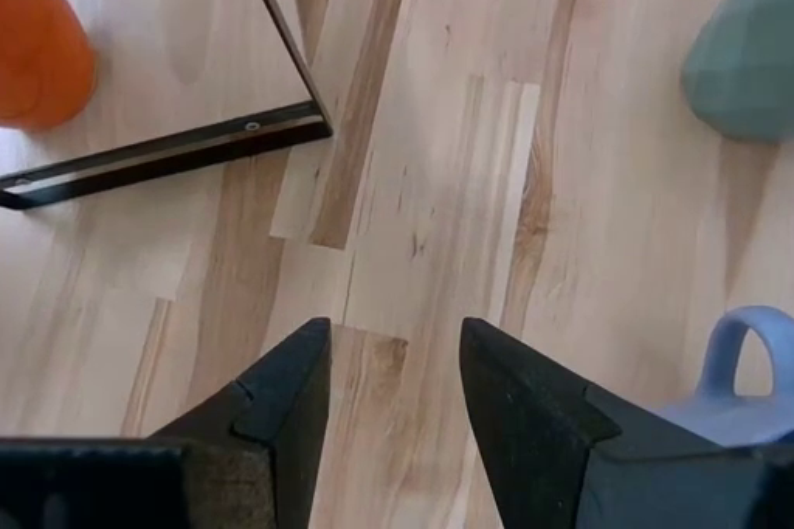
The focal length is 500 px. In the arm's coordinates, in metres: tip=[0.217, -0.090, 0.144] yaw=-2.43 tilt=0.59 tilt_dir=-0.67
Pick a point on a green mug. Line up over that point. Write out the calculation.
Green mug: at (765, 73)
Spot straight below the gripper: (415, 359)
Error right in the image ≈ 0.152 m
Error up in the image ≈ 0.116 m
Image right, in the arm's axes = (cos(yaw), sin(yaw)) = (cos(-2.43), sin(-2.43)) = (-0.757, -0.653)
Image up, in the arm's axes = (-sin(yaw), cos(yaw)) = (0.653, -0.757)
Move = error right * image right + error up * image up = 0.152 * (-0.757, -0.653) + 0.116 * (0.653, -0.757) = (-0.039, -0.187) m
New position = tip + move = (0.217, -0.090) + (-0.039, -0.187) = (0.178, -0.277) m
Distance to move = sqrt((-0.039)^2 + (-0.187)^2) = 0.191 m
Lined up before moving (within 0.02 m)? 0.191 >= 0.02, so no
